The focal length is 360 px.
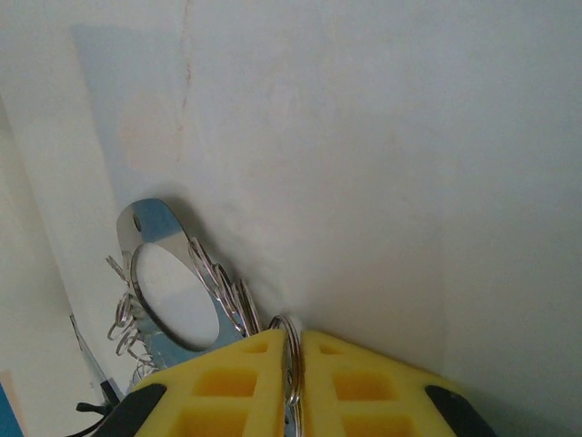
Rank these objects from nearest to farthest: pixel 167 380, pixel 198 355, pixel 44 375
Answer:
pixel 167 380 → pixel 198 355 → pixel 44 375

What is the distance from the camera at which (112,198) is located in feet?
0.667

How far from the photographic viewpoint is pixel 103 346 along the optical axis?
420 millimetres

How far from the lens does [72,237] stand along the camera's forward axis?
36.7 centimetres

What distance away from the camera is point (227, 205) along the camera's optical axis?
10.6 centimetres

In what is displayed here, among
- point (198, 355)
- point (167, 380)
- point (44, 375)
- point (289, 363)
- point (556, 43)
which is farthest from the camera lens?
point (44, 375)

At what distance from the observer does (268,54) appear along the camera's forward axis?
0.075 metres

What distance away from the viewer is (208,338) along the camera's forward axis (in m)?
0.148

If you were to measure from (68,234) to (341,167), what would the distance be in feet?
1.304

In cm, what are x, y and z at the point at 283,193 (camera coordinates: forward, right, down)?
(8.5, -0.1, -0.6)

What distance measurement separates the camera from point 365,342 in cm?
7.8

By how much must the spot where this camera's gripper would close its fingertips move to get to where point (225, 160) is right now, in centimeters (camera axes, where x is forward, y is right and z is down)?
(0.5, -1.9, -5.0)

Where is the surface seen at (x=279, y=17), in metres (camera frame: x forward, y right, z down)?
(0.070, -0.002, -0.039)

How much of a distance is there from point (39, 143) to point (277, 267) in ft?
1.233

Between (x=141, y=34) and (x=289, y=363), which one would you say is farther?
(x=141, y=34)

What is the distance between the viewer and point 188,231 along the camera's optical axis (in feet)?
0.435

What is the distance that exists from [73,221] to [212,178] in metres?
0.291

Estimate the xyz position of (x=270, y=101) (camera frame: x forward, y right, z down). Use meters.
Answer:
(0.079, -0.004, -0.026)

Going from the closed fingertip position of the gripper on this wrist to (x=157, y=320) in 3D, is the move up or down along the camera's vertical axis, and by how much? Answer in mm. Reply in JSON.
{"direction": "down", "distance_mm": 22}

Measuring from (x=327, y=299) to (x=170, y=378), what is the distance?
0.037 meters

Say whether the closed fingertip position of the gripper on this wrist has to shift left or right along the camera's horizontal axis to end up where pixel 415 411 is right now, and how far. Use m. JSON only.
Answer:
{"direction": "right", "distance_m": 0.019}

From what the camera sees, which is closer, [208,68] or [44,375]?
[208,68]

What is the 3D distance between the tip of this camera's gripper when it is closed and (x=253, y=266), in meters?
0.025

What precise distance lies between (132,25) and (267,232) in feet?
0.288

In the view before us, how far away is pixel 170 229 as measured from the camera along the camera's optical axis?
133 millimetres

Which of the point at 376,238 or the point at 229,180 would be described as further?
the point at 229,180

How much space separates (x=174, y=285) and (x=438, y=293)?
0.128 metres
